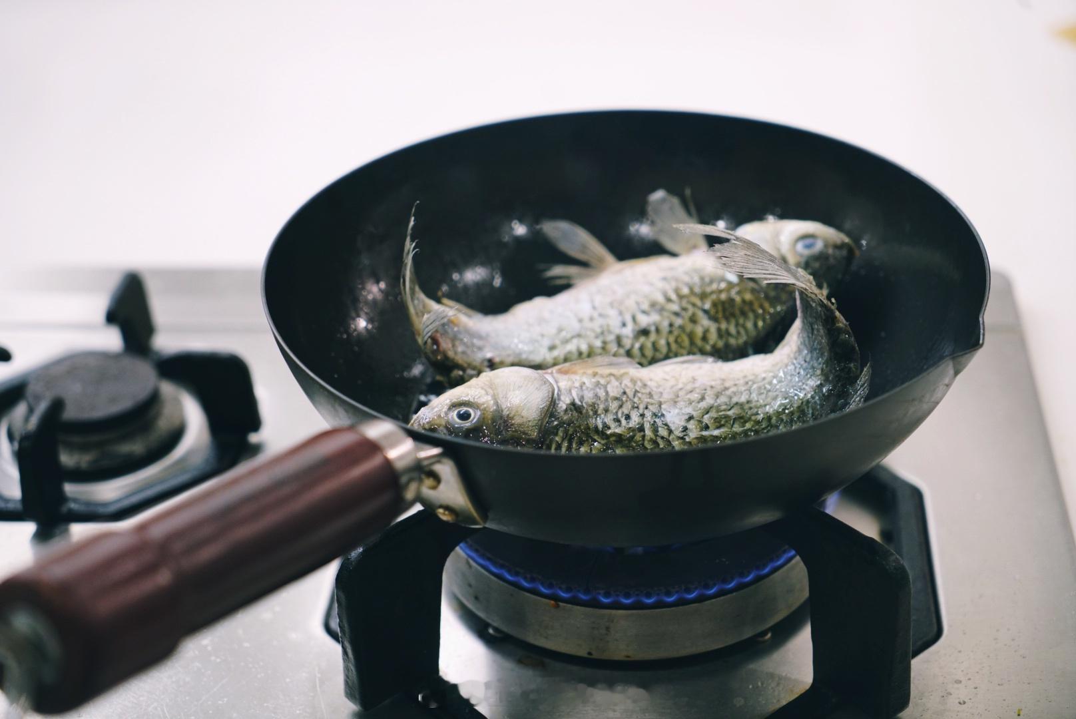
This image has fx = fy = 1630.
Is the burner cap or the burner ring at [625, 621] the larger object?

the burner ring

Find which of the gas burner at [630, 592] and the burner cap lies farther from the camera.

the burner cap

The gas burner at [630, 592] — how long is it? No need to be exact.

0.15 meters

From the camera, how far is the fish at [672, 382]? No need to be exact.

0.67 meters

